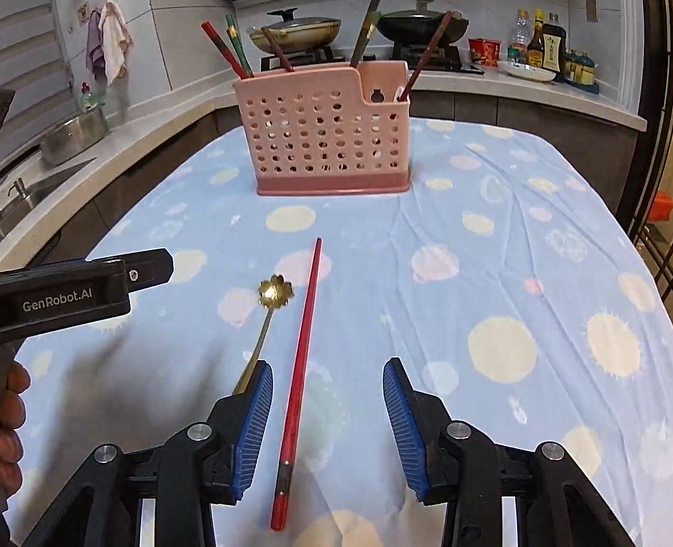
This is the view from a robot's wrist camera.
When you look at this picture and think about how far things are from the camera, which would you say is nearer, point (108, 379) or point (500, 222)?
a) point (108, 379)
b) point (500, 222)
a
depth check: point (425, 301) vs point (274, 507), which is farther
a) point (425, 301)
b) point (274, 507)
a
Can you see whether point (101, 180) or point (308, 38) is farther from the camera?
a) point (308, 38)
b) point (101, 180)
a
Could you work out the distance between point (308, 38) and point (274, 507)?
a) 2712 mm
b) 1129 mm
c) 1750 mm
b
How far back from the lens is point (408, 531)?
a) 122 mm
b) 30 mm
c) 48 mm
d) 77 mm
a
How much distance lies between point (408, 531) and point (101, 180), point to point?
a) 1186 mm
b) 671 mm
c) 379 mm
b
